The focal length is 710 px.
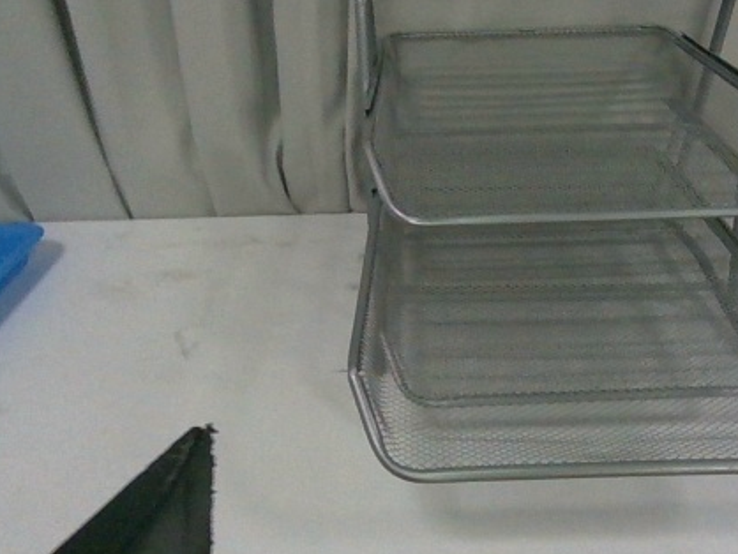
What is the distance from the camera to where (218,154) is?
707 mm

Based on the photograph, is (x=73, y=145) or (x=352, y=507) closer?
(x=352, y=507)

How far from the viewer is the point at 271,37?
65.4cm

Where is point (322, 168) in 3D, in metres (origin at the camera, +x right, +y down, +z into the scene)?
(-0.046, -0.109, 0.712)

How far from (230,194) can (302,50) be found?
178 mm

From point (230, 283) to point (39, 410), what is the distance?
0.195 m

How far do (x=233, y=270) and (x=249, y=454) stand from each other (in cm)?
24.0

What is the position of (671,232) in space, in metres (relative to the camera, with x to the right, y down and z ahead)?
(0.298, -0.044, 0.677)

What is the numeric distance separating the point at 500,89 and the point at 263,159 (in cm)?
24.5

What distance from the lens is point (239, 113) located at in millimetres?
680

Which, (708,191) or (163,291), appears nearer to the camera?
(708,191)

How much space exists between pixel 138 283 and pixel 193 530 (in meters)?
0.598

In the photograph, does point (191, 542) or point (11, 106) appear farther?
point (11, 106)

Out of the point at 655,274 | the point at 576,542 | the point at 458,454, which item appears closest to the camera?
the point at 458,454

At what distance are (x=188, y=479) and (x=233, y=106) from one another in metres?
0.623

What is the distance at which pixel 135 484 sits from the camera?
8.6 cm

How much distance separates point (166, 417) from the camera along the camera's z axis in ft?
1.660

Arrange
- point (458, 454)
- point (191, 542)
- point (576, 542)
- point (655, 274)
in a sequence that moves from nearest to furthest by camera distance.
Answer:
1. point (191, 542)
2. point (458, 454)
3. point (576, 542)
4. point (655, 274)

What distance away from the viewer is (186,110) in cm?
69.5

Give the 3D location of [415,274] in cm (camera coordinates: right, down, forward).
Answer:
(4.4, -0.3, 65.0)

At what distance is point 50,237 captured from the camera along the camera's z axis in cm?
74.4

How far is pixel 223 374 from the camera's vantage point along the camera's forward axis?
21.27 inches

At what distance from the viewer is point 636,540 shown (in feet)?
1.284
